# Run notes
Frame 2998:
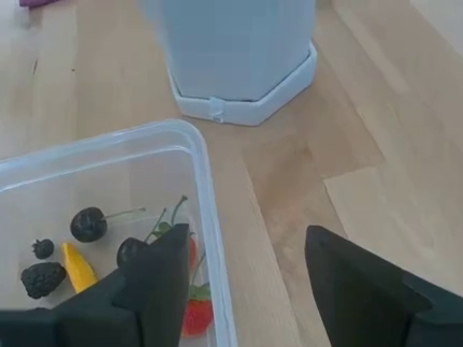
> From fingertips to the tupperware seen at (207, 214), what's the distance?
Distance is 5.6 centimeters.
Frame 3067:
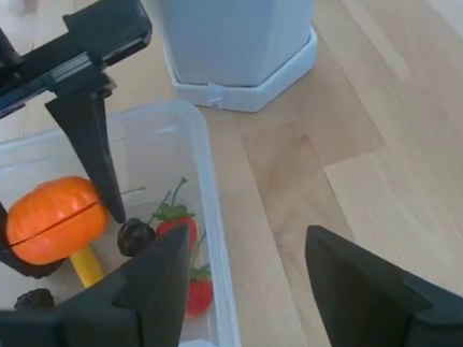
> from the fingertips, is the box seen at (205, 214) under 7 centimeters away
yes
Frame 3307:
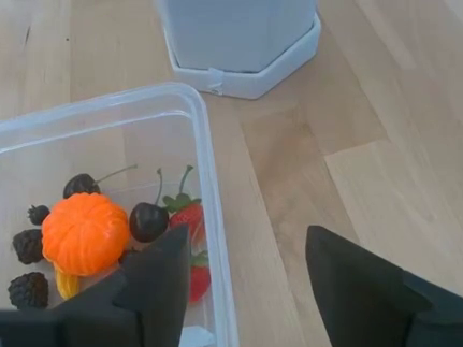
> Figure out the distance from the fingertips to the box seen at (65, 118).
Around 15.1 centimeters to the box seen at (65, 118).
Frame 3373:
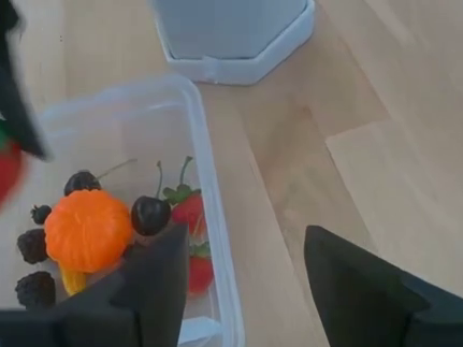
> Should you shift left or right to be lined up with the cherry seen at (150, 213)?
Left, I think.
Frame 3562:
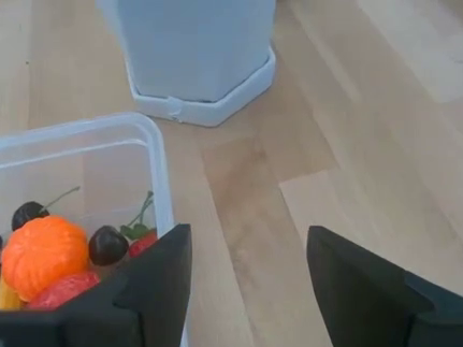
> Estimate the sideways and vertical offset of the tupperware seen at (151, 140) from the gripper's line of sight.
About 4.4 centimeters left and 1.6 centimeters up.
